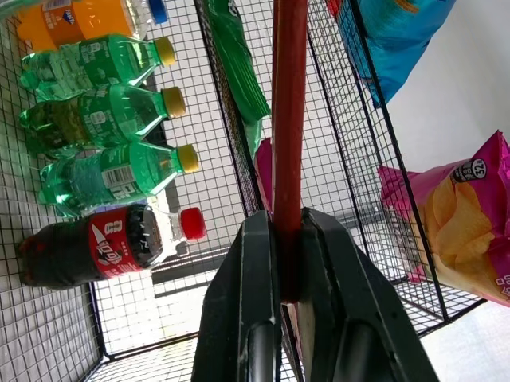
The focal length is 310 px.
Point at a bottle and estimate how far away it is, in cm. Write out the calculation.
Position in the image: (123, 174)
Opposite edges: (38, 195), (196, 157)
Apparent size = √((196 − 38)² + (195 − 157)²) = 163 px
Actual size ≈ 16.0 cm
Distance = focal length × actual size / apparent size = 310 × 16.0 / 163 = 30.4 cm
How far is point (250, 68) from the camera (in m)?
0.20
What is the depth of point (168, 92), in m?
0.33
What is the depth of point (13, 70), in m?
0.31
